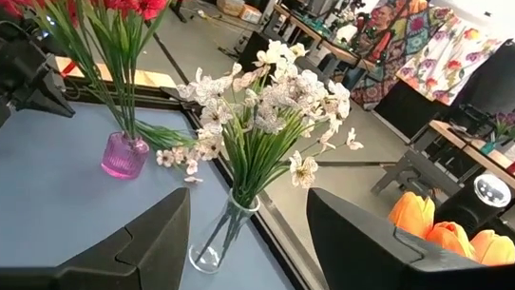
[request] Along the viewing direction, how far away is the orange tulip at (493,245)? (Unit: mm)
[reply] 243
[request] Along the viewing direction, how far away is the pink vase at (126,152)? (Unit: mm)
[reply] 515
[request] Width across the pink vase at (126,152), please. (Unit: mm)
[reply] 68
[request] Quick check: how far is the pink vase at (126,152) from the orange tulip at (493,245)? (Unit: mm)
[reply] 474
